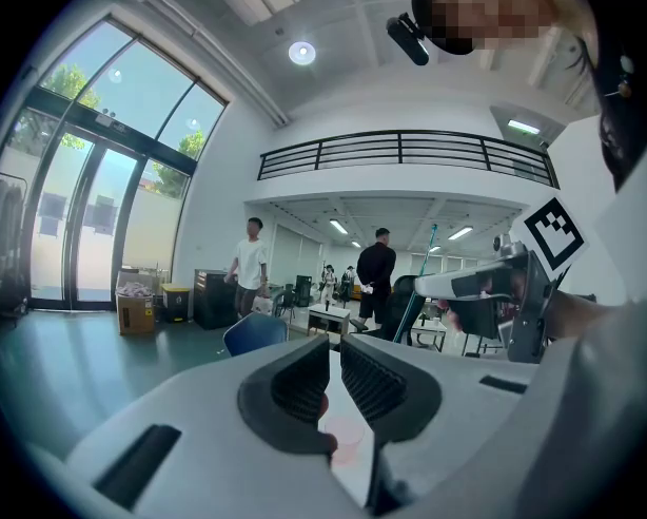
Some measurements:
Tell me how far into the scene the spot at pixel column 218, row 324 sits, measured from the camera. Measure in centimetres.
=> Roughly 206.9cm.
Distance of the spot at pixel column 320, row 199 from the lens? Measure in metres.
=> 3.161m, roughly.
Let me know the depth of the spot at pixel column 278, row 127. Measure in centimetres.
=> Depth: 330.4cm.
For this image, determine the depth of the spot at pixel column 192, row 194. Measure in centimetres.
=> Looks like 213.3cm.
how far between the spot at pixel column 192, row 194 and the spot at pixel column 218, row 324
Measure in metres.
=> roughly 2.141m
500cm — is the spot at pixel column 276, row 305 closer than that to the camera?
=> yes
